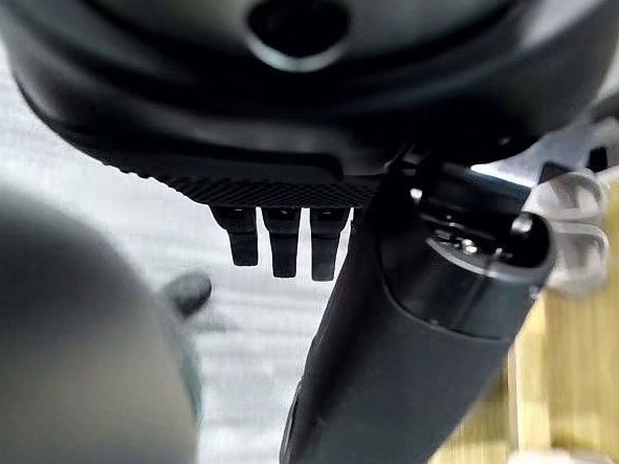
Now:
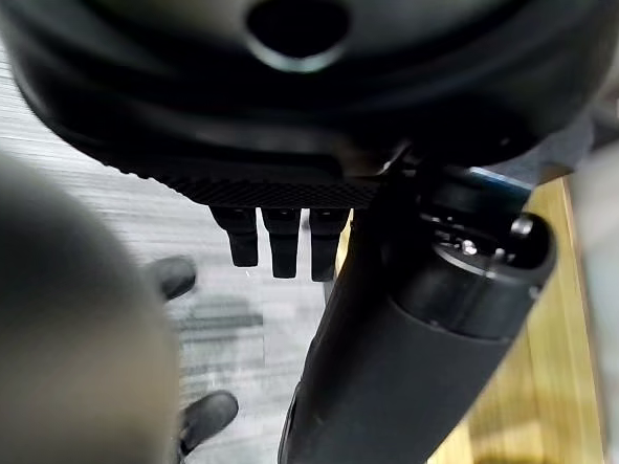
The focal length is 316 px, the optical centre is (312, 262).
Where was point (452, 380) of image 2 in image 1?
on the gripper
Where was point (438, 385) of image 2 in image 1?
on the gripper
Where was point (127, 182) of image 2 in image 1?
hidden
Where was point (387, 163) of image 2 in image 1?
on the gripper
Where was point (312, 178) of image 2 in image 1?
on the gripper
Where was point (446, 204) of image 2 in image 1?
on the gripper
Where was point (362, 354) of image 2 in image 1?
on the gripper
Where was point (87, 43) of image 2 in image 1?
on the gripper
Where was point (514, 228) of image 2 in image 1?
on the gripper
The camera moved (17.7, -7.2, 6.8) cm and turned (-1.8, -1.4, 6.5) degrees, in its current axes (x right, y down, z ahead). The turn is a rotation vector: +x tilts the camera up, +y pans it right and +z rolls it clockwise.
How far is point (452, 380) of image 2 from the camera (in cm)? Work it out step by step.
In image 1: it moves with the camera, so can't triangulate
Estimated depth ≈ 6.1 cm
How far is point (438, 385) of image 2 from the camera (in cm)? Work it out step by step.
In image 1: it moves with the camera, so can't triangulate
Estimated depth ≈ 6.2 cm
